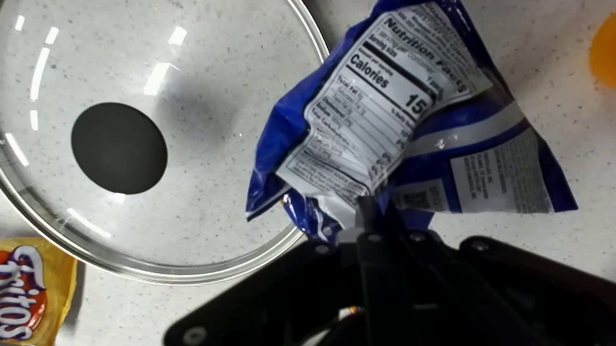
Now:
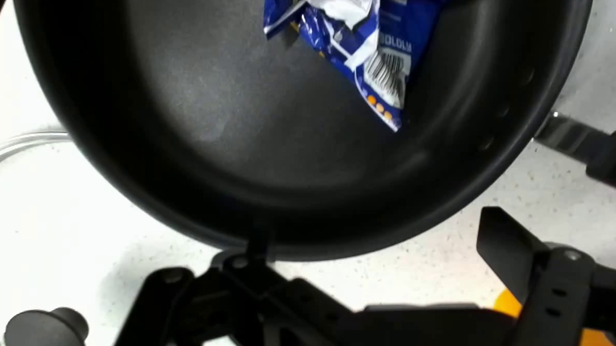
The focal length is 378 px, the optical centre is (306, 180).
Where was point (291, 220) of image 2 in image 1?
out of view
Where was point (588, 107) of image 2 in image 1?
out of view
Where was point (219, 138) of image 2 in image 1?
out of view
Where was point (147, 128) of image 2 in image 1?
out of view
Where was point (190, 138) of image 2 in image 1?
out of view
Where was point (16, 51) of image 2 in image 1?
out of view
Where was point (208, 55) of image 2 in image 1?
out of view
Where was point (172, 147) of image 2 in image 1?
out of view
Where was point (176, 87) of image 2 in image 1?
out of view
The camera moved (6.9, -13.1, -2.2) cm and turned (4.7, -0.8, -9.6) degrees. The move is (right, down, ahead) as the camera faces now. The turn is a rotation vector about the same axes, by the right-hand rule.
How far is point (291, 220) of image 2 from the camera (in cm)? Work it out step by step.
Same point in image 1: out of view, so can't triangulate
Depth by eye ≈ 25.0 cm
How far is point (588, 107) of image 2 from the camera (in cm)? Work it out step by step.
Same point in image 1: out of view, so can't triangulate
Depth by eye ≈ 23.7 cm
